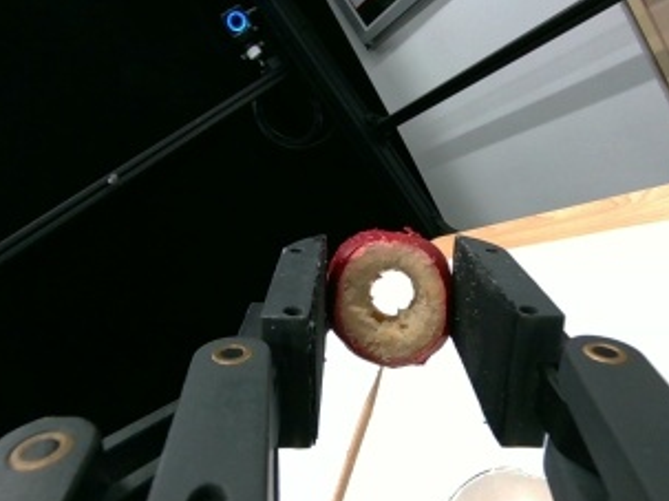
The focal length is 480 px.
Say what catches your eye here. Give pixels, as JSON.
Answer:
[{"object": "cored slice", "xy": [391, 296]}]

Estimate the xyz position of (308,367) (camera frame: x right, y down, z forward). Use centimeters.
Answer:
(-0.4, 1.9, 7.6)

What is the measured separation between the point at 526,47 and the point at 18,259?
129.4 cm

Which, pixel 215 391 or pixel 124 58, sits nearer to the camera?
pixel 215 391

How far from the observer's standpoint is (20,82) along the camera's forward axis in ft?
3.941

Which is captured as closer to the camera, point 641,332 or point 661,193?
point 641,332

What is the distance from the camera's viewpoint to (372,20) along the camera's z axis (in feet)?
5.413

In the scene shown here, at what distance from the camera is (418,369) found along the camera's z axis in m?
0.412

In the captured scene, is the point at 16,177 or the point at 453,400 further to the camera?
the point at 16,177

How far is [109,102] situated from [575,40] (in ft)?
4.319

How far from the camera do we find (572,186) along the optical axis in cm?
158.2

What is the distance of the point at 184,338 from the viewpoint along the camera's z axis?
1360 millimetres

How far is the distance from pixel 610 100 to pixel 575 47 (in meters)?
0.187

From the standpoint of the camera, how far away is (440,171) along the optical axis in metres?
1.887

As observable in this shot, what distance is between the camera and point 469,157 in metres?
1.773

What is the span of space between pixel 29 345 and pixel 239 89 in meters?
0.923

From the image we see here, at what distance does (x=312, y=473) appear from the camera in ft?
1.258

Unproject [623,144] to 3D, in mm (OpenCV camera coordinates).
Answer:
(873, -320, 1409)
